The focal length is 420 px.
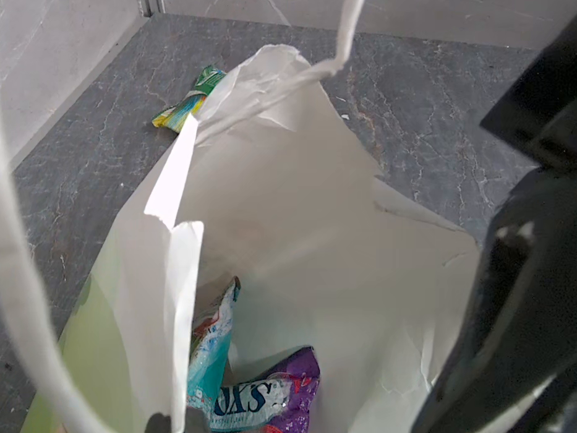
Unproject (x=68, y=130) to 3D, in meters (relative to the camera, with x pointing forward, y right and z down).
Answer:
(0.528, -0.310, -0.115)

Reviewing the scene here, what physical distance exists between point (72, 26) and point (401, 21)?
511mm

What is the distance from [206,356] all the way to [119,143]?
375 millimetres

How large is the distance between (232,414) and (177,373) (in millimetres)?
181

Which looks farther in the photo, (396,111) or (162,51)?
(162,51)

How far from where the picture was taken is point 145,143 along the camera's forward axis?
51.6 centimetres

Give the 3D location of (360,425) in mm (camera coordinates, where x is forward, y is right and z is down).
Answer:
(267, 38, 114)

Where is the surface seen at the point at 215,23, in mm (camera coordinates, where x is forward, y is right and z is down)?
(689, -127, -307)

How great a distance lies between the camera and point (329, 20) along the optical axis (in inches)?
28.57

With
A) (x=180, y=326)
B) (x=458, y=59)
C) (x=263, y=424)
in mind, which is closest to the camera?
(x=180, y=326)

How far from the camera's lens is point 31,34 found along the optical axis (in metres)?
0.501

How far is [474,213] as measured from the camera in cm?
46.9

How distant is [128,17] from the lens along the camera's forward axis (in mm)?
705

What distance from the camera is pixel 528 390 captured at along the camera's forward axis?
116mm

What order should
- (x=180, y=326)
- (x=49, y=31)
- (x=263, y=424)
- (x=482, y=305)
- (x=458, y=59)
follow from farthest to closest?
1. (x=458, y=59)
2. (x=49, y=31)
3. (x=263, y=424)
4. (x=482, y=305)
5. (x=180, y=326)

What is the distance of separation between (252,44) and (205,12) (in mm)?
181

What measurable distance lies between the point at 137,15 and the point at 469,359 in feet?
2.597

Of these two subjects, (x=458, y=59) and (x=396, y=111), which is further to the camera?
(x=458, y=59)

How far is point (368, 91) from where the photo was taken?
581mm

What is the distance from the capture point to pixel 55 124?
534 mm

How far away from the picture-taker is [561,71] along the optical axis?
11.0 cm

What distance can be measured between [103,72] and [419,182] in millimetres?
475

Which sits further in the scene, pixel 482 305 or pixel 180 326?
pixel 482 305
